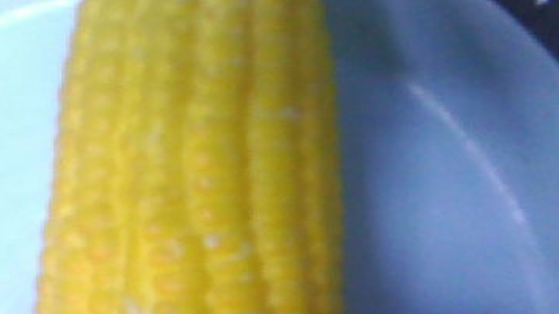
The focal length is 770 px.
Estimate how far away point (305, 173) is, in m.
0.104
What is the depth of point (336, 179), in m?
0.110
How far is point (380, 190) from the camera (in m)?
0.134
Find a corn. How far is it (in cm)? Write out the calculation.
Location: (189, 299)
Opposite edges: (41, 271), (338, 271)
Size in pixels = 338 - 41 = 297 px
Physical size ≈ 4.1 cm
Distance = focal length · physical size / size in pixels = 770 · 4.1 / 297 = 10.6 cm
